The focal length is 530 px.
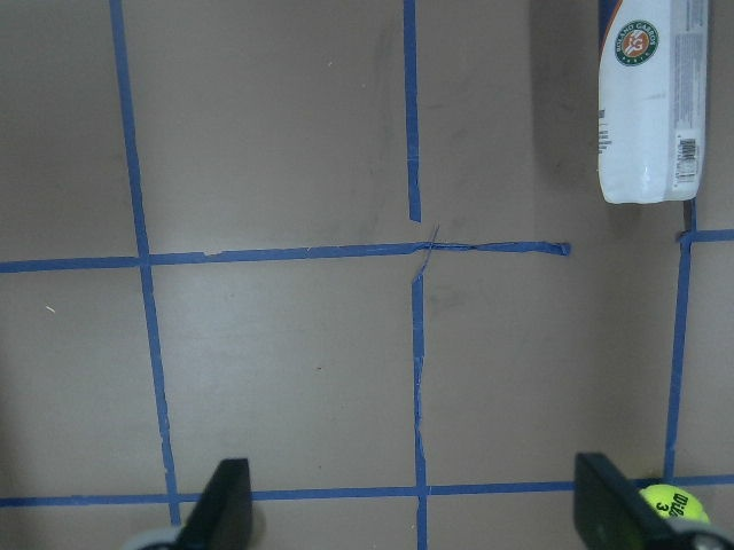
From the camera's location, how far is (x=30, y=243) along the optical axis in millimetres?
479

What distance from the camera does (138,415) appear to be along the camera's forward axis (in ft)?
1.67

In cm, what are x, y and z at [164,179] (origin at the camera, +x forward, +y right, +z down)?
(46.6, -17.8, -8.6)

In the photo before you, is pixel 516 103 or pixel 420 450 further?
pixel 420 450

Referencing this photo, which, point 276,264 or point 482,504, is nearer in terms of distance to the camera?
point 276,264

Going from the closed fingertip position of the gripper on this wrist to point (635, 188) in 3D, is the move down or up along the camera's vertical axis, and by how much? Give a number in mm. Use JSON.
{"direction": "up", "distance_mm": 125}

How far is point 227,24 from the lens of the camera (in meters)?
0.44

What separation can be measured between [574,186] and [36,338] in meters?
0.51

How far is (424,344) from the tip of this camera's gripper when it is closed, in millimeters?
335

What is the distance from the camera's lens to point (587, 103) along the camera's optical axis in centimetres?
45.0

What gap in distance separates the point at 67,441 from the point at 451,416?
1.225 ft

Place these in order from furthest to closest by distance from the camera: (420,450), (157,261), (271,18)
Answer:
(420,450)
(157,261)
(271,18)

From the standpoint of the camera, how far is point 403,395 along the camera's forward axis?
0.50 metres

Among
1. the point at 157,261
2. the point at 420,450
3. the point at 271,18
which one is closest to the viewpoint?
the point at 271,18

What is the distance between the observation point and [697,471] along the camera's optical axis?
20.22 inches

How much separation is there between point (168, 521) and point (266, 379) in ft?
0.61

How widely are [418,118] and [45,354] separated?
40.7 cm

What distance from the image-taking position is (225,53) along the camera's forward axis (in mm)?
445

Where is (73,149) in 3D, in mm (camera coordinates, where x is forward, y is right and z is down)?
(462, -256, -111)

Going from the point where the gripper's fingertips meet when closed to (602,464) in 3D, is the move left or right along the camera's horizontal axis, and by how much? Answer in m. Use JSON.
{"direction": "right", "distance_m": 0.047}

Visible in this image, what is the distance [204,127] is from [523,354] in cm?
34.9

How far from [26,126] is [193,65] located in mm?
156

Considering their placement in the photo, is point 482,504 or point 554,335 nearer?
point 554,335

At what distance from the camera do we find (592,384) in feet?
1.63

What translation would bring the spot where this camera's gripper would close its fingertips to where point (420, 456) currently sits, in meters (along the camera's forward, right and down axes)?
(0.354, 0.038, 0.116)

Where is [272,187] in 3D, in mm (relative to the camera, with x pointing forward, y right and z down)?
(466, -84, -79)

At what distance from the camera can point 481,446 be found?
51.2cm
